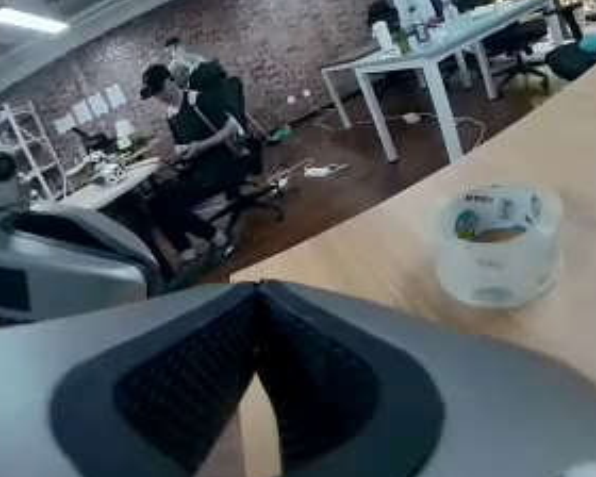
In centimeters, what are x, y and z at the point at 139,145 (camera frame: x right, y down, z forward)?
(-153.6, -82.9, 280.2)

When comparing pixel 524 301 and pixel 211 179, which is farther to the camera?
pixel 211 179

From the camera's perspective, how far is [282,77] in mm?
3698

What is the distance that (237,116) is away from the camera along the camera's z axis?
199.9 centimetres

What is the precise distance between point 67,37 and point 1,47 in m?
0.910

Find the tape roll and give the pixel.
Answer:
(501, 241)

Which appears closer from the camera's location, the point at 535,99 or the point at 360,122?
the point at 535,99

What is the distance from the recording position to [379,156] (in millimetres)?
2366

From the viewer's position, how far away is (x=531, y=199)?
25.4 cm

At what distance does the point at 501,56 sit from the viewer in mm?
2281

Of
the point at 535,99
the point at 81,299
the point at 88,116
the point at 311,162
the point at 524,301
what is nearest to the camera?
the point at 81,299

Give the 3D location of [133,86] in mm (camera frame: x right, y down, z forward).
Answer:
(-2014, -1752, 3280)

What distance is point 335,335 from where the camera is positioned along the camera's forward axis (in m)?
0.088

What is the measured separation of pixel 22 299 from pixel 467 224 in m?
0.326

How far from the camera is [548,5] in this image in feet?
4.285

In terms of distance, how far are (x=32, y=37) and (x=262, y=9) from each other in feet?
9.724

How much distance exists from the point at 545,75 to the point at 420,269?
2691 mm

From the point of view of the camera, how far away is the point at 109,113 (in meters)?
3.345
